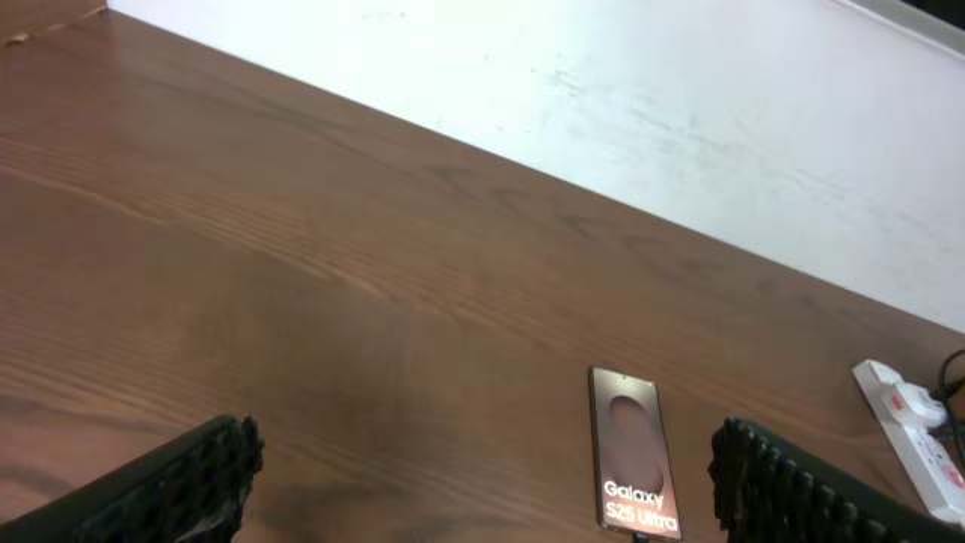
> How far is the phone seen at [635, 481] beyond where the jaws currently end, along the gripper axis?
About 24.4 cm
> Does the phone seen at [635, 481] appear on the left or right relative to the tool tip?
Right
